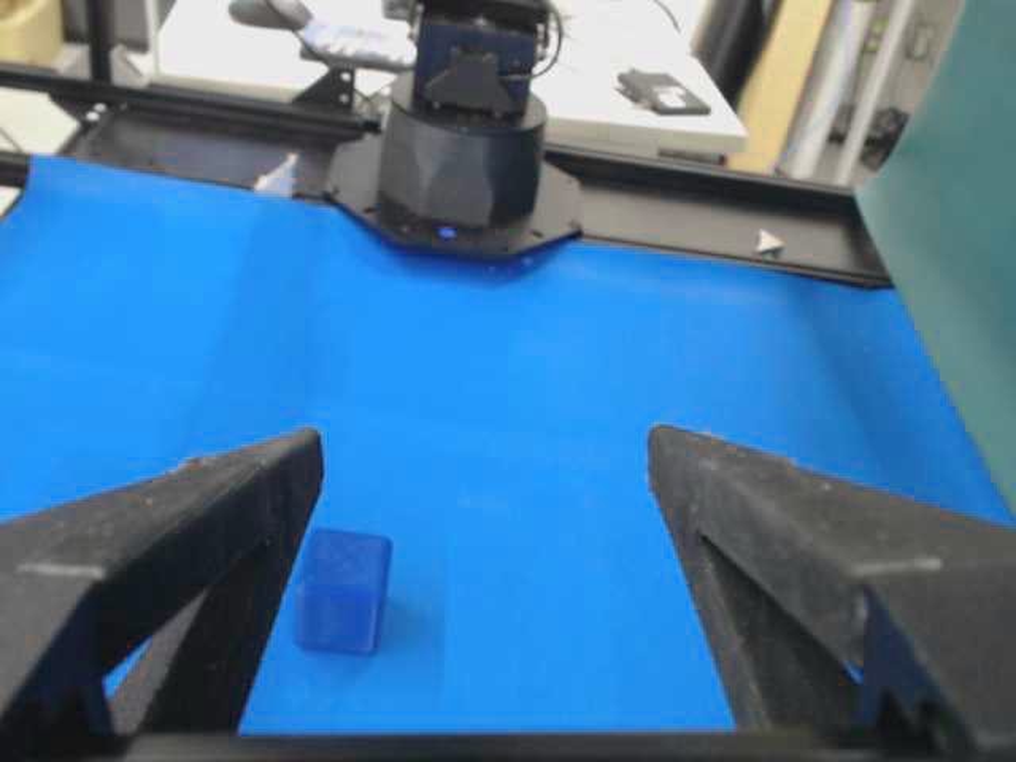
The estimated width of the block is 3.6 centimetres.
In this image, the depth of the block is roughly 43.9 centimetres.
